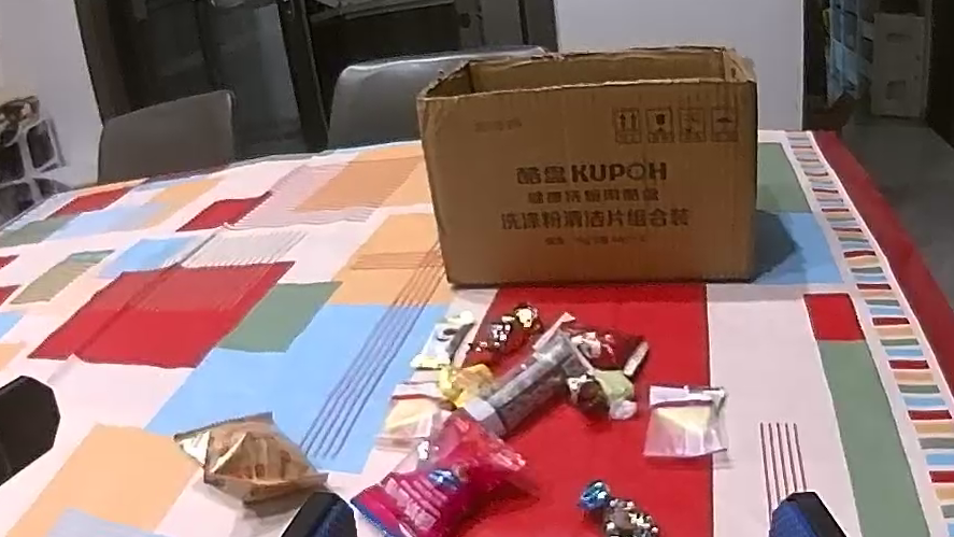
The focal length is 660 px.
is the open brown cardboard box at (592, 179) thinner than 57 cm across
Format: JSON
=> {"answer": true}
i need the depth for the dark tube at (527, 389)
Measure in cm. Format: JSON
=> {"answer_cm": 37}
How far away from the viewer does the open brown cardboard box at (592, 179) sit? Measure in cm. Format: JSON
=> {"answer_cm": 45}
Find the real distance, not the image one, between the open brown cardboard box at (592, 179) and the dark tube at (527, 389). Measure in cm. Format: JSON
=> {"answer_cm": 16}
